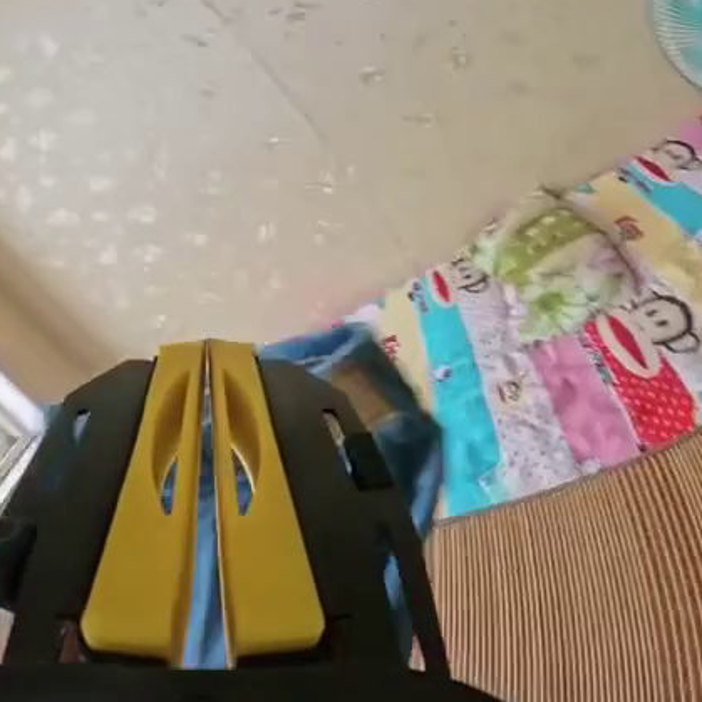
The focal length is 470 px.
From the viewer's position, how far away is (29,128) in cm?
110.4

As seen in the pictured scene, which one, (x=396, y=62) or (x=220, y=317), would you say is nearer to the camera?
(x=396, y=62)

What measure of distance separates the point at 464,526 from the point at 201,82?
3.842 feet

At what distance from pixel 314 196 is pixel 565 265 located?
0.671 metres

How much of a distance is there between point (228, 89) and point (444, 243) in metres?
0.724

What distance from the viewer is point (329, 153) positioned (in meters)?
1.210

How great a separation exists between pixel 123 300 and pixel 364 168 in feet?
3.020

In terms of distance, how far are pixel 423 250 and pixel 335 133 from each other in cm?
40.8

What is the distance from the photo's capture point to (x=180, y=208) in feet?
4.228

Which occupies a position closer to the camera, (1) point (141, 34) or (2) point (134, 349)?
(1) point (141, 34)

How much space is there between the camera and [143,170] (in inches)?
47.75

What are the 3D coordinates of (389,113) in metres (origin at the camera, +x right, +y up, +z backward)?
(0.130, 0.603, -1.157)

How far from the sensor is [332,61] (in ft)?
3.534

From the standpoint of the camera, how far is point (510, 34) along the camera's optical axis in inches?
41.28

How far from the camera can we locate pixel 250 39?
3.381 ft

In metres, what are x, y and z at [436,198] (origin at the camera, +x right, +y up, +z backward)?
(0.249, 0.409, -1.285)

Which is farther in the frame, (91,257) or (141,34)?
(91,257)

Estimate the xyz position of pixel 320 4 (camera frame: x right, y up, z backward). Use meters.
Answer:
(-0.012, 0.842, -0.993)

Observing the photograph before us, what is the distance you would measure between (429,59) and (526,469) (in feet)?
3.163

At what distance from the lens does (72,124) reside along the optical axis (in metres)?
1.115

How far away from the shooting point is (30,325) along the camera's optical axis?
1.533 m
